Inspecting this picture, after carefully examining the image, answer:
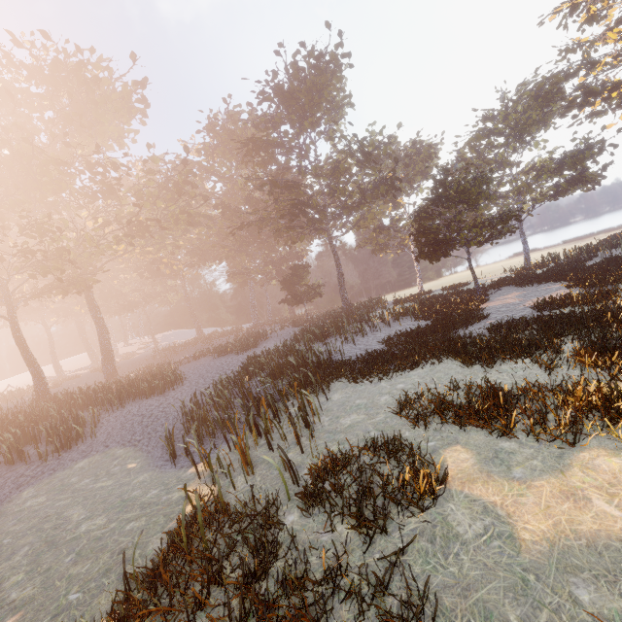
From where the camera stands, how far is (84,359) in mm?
69750

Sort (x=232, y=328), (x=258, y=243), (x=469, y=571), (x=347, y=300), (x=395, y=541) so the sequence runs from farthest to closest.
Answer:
1. (x=232, y=328)
2. (x=258, y=243)
3. (x=347, y=300)
4. (x=395, y=541)
5. (x=469, y=571)

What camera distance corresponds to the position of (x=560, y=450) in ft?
17.5

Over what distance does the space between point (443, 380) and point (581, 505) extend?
18.1ft

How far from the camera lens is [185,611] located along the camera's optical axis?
445 cm

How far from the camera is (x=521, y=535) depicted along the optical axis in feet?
13.3

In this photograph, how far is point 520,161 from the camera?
39719 millimetres

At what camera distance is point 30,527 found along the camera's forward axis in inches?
341

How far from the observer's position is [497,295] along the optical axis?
67.5ft

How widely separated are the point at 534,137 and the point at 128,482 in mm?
43521

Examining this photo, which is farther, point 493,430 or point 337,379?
point 337,379

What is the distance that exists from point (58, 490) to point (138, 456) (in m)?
2.58

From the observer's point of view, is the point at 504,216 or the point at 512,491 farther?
the point at 504,216

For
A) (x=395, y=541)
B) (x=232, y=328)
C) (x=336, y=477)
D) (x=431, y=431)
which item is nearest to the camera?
(x=395, y=541)

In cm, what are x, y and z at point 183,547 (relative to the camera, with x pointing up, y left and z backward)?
(-402, 217, -528)

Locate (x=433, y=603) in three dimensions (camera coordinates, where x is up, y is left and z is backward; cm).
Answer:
(-337, -142, -359)

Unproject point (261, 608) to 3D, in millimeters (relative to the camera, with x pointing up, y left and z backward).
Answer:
(-3857, 636, -4027)

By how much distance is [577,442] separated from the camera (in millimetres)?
5305

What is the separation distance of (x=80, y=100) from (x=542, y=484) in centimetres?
4532

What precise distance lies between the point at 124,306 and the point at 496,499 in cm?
5895

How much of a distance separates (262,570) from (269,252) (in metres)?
49.6

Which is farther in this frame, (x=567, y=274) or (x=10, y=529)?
(x=567, y=274)

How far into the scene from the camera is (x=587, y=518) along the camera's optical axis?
158 inches
